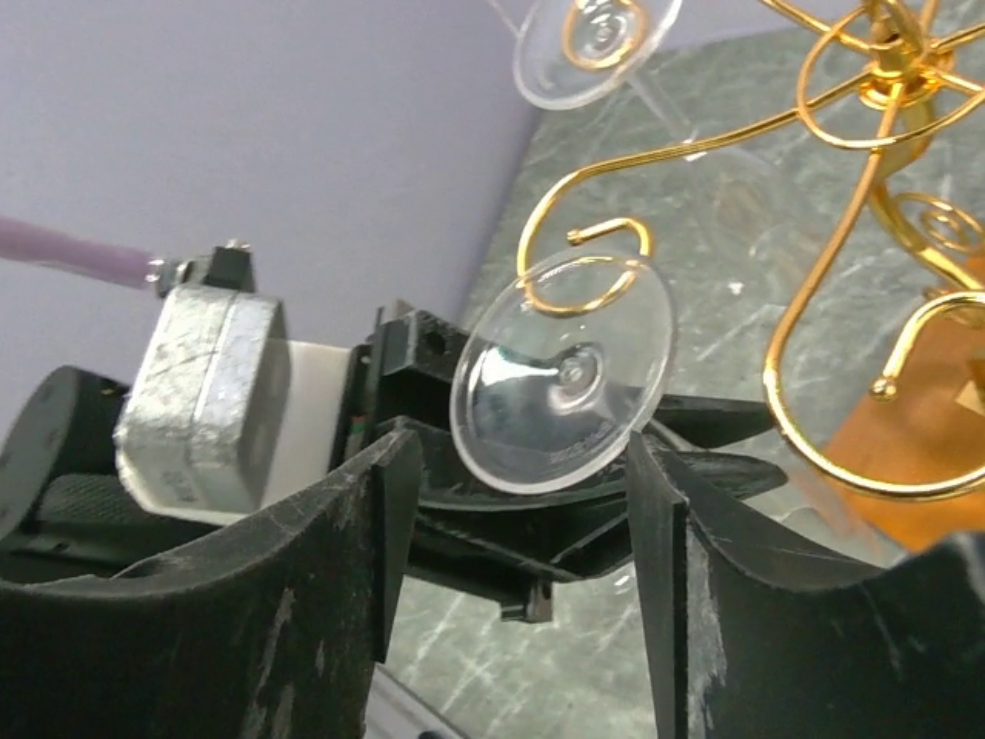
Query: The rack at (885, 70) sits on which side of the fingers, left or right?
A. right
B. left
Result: A
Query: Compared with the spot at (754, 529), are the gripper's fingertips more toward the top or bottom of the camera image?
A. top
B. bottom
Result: A
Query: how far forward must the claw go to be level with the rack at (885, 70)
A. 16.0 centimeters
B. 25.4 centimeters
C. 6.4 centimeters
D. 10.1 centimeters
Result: D
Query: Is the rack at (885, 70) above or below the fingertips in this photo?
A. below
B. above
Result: B
